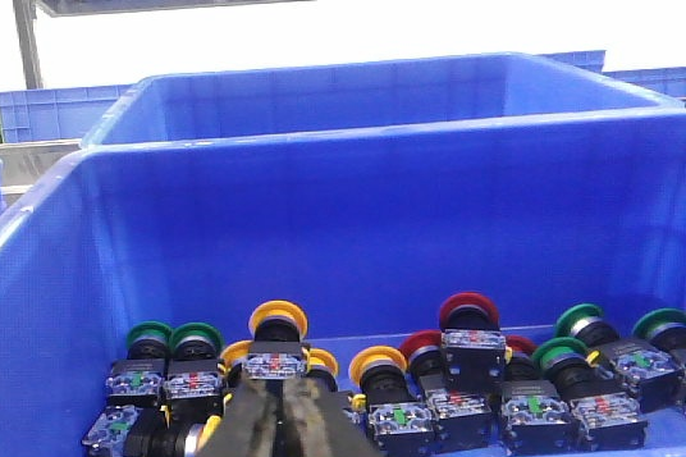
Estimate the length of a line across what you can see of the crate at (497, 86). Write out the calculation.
True size ≈ 42.0 cm
Edges: (107, 112), (605, 80)
Size in the image = √((605 - 107)² + (112 - 80)²) = 499 px
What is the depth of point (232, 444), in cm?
8.8
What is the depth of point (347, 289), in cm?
46.2
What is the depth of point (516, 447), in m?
0.364
